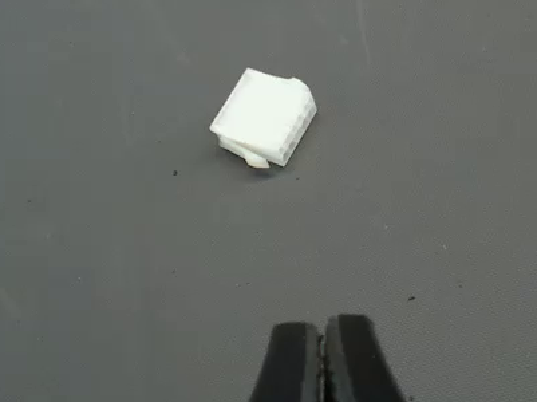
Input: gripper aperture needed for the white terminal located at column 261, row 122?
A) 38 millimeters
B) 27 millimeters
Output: B
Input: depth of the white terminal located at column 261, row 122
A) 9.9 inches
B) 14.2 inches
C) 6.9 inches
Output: A
